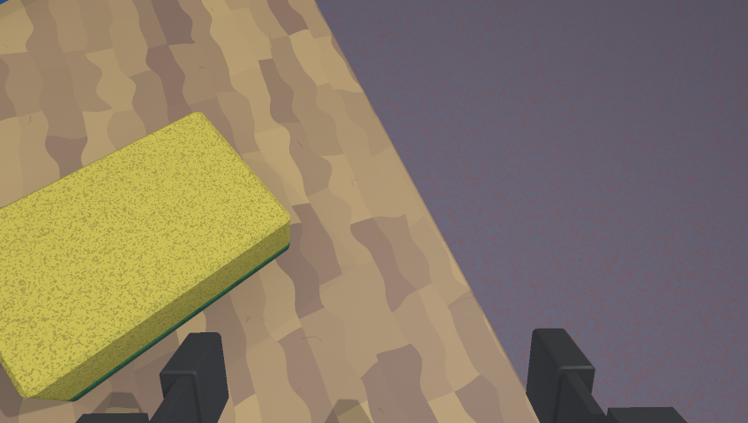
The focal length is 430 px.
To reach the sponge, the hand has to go left.
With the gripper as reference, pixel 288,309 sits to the left.
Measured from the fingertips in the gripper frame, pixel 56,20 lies 19.1 centimetres left, 11.6 centimetres up and 17.1 centimetres forward.
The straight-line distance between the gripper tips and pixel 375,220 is 11.7 centimetres.
